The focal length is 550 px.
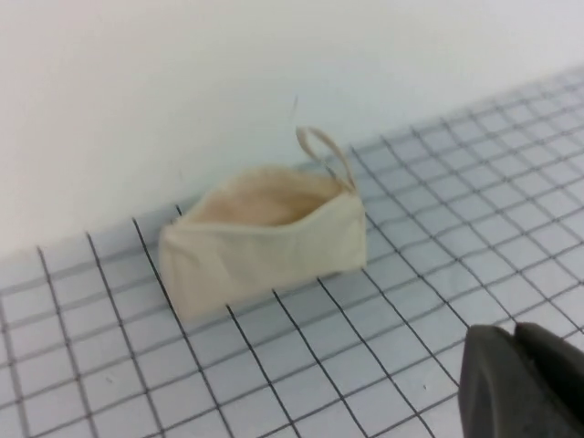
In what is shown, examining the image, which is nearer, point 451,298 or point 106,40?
point 106,40

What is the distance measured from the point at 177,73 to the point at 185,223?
154mm

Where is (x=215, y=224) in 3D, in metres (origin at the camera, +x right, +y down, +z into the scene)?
(-0.063, -0.002, 0.474)

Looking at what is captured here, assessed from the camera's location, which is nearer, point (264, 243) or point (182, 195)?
point (264, 243)

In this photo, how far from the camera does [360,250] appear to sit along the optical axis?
56.6cm

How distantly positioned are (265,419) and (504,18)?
0.598m

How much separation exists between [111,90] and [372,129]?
0.350 metres

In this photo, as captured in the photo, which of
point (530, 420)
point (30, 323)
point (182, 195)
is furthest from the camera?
point (182, 195)

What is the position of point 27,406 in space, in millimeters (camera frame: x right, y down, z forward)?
(-213, 148, 455)

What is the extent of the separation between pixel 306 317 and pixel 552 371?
44.8cm

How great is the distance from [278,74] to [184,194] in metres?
0.170

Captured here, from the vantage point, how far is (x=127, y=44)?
0.487 meters

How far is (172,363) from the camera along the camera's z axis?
49.0cm

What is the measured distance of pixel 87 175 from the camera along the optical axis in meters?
0.548

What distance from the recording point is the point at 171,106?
21.64 inches

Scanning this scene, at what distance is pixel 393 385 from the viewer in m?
0.484

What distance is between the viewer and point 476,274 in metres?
0.585

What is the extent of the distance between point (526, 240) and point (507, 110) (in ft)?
0.957

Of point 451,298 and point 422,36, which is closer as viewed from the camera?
point 451,298

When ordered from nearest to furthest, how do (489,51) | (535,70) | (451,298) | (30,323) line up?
(30,323)
(451,298)
(489,51)
(535,70)

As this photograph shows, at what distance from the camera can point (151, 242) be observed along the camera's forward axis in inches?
23.43

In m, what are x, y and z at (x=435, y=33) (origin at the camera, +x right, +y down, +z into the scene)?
(0.181, -0.239, 0.685)

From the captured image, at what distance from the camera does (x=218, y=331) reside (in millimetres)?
518
